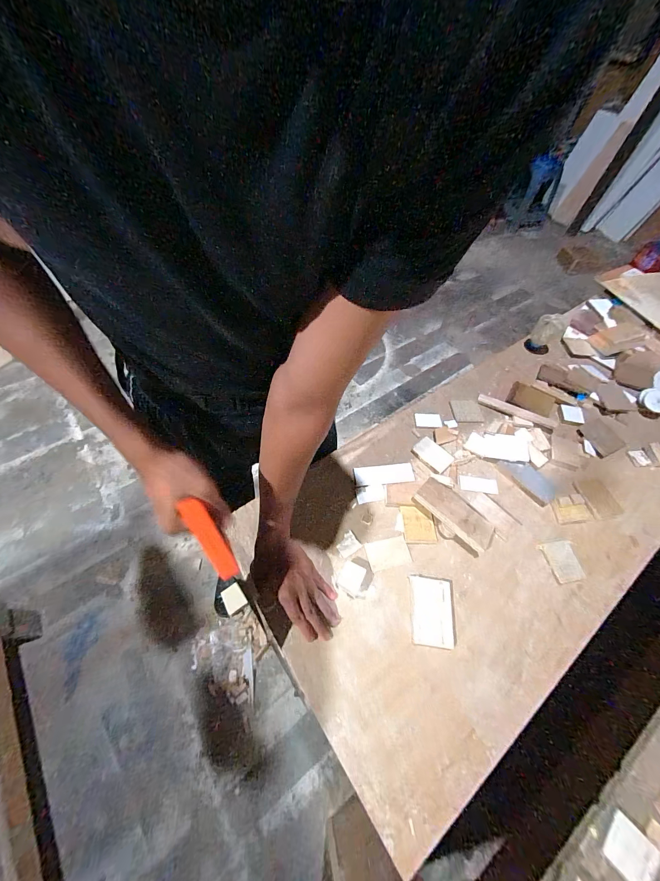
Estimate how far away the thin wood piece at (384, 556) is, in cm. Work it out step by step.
Edges: (367, 559), (409, 549)
Real size ≈ 7.9 cm
Size in the image = sqrt((409 - 367)^2 + (559 - 549)^2) = 43 px
Focal length ≈ 310 px
Depth = focal length * real size / size in the image = 310 * 7.9 / 43 = 57.0 cm
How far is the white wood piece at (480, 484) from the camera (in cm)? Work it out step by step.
Edges: (458, 482), (498, 487)
Real size ≈ 8.4 cm
Size in the image = sqrt((498 - 458)^2 + (487 - 482)^2) = 40 px
Depth = focal length * real size / size in the image = 310 * 8.4 / 40 = 65.1 cm
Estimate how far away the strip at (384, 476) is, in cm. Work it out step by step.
Edges: (354, 477), (414, 472)
Real size ≈ 12.5 cm
Size in the image = sqrt((414 - 354)^2 + (477 - 472)^2) = 60 px
Depth = focal length * real size / size in the image = 310 * 12.5 / 60 = 64.6 cm
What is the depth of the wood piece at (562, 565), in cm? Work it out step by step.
Edges: (552, 541), (573, 583)
Real size ≈ 8.5 cm
Size in the image = sqrt((573 - 552)^2 + (583 - 541)^2) = 47 px
Depth = focal length * real size / size in the image = 310 * 8.5 / 47 = 56.1 cm
